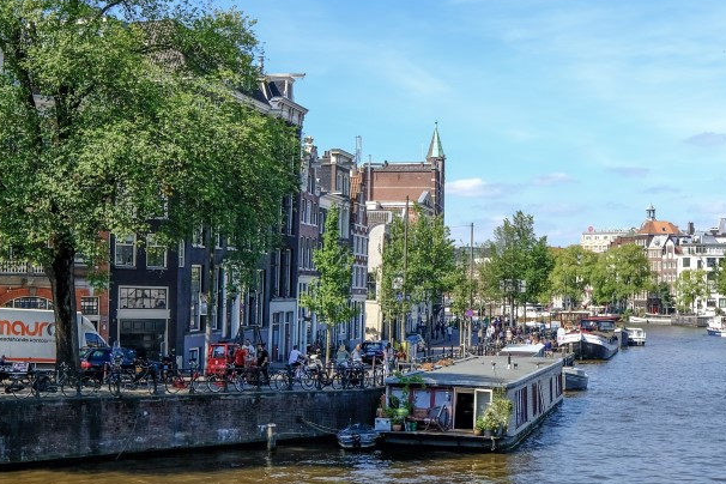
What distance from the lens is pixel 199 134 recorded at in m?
33.0

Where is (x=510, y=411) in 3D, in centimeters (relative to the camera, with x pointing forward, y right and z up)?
(4175, 567, -650)

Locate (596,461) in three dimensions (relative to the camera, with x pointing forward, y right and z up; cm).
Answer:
(4064, 871, -822)

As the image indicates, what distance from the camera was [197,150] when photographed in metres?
32.7

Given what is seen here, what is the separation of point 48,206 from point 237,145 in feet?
19.8

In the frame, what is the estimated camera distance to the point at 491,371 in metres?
47.6

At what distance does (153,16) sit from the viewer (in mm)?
37405

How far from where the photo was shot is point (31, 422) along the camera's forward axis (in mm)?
33835

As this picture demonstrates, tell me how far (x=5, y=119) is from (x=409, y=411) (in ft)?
60.4

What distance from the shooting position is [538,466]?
39190 millimetres

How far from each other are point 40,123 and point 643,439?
28.5 meters

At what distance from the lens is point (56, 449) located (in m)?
34.5

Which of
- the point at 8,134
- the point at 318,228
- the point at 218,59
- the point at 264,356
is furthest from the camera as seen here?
the point at 318,228

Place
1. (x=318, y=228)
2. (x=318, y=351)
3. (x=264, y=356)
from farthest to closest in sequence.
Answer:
1. (x=318, y=228)
2. (x=318, y=351)
3. (x=264, y=356)

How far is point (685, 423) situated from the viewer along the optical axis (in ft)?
173

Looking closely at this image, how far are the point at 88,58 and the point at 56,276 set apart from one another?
25.0 ft

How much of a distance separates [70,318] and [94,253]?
5160 millimetres

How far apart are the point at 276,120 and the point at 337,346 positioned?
29.6 metres

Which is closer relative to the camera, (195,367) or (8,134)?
(8,134)

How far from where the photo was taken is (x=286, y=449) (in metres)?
39.6

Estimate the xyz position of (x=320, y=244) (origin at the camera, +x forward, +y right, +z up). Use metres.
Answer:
(75.33, -2.92, -0.21)

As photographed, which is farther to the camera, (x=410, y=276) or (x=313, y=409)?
(x=410, y=276)

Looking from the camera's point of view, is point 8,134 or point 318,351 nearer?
point 8,134
